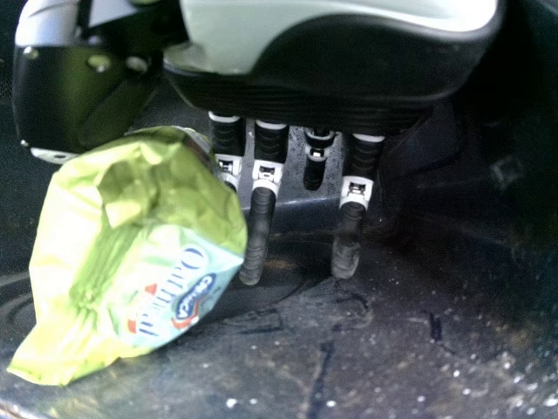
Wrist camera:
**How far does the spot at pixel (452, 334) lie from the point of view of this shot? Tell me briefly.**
About 5.6 cm from the camera.

